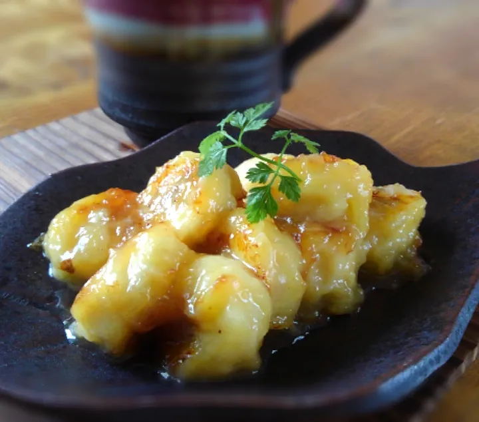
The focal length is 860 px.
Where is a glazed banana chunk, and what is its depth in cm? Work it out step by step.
Pixel: (326, 190)
Edges: (241, 176), (370, 198)
Apparent size = sqrt((370 - 241)**2 + (198 - 176)**2) = 131 px
Real size ~ 3.4 cm
Distance = focal length * real size / apparent size = 860 * 3.4 / 131 = 22.3 cm
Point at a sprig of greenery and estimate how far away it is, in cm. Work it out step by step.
Pixel: (262, 168)
Edges: (222, 120), (294, 201)
Apparent size = sqrt((294 - 222)**2 + (201 - 120)**2) = 108 px
Real size ~ 2.8 cm
Distance = focal length * real size / apparent size = 860 * 2.8 / 108 = 22.3 cm
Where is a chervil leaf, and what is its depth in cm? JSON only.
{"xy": [260, 204], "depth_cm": 21.5}
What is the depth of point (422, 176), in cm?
27.1
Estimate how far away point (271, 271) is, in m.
0.209
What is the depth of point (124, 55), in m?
0.296
